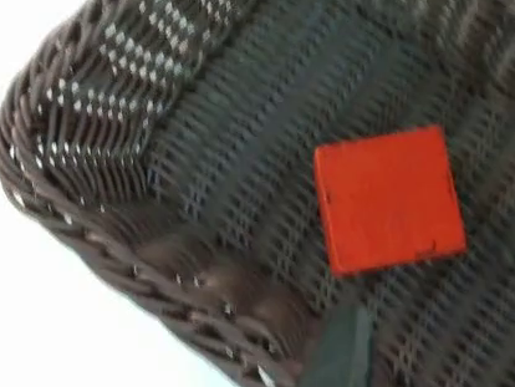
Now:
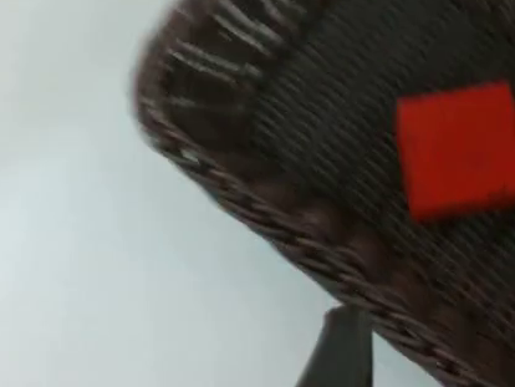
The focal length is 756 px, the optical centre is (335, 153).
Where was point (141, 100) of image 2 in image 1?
[4, 152]
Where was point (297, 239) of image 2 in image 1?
[190, 314]
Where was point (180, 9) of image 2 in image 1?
[57, 41]
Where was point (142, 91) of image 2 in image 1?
[6, 142]
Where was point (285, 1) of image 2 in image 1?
[187, 29]
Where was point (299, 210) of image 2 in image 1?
[197, 278]
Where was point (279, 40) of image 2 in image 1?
[181, 72]
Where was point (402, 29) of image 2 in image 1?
[322, 56]
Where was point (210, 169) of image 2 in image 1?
[88, 234]
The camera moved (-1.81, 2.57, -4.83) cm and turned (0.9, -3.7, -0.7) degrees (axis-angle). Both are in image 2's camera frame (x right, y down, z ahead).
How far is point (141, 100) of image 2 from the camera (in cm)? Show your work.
Match in image 1: (4, 152)
Lens distortion: small
Without the rotation = (4, 152) rotated by (-0.9, 3.7, 0.7) degrees = (61, 160)
Shift in x = 61 - 141 = -80 px
Pixels from centre = 61 - 335 = -274 px
Depth = (focal length × move right - pixels from centre × move ahead) / shift = (756 × (-1.81) - (-274) × (-4.83)) / (-80) = (-1368.36 - 1323.42) / (-80) = -2691.78 / (-80) = 33.6 cm
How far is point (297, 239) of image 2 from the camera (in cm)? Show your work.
Match in image 1: (190, 314)
Lens distortion: small
Without the rotation = (190, 314) rotated by (-0.9, 3.7, 0.7) degrees = (238, 323)
Shift in y = 323 - 239 = 84 px
Pixels from centre = 323 - 153 = 170 px
Depth = (focal length × move down - pixels from centre × move ahead) / shift = (756 × 2.57 - 170 × (-4.83)) / 84 = (1942.92 - (-821.1)) / 84 = 2764.02 / 84 = 32.9 cm
